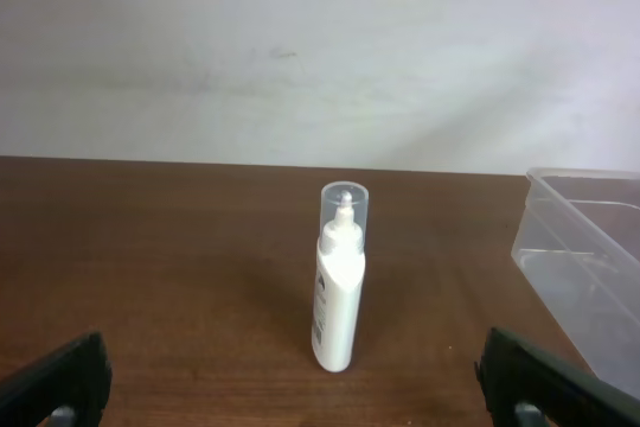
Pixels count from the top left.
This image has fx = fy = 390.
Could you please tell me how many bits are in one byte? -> Eight bits.
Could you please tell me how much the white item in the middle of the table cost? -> Sorry, the photo can't show its price.
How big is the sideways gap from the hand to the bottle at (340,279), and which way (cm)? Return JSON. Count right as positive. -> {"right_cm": 2.7}
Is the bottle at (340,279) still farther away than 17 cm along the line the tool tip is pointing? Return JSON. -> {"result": false}
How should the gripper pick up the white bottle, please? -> Please grip it gently around the white body rather than by the clear cap, and keep it upright.
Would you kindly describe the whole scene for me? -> A white bottle with a clear cap stands on a dark brown wooden surface in front of a pale wall. Part of a clear plastic container is visible on the right, and two dark gripper fingers reach in from the lower corners.
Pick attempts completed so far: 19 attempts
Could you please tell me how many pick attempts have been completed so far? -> So far, 19 pick attempts have been completed.
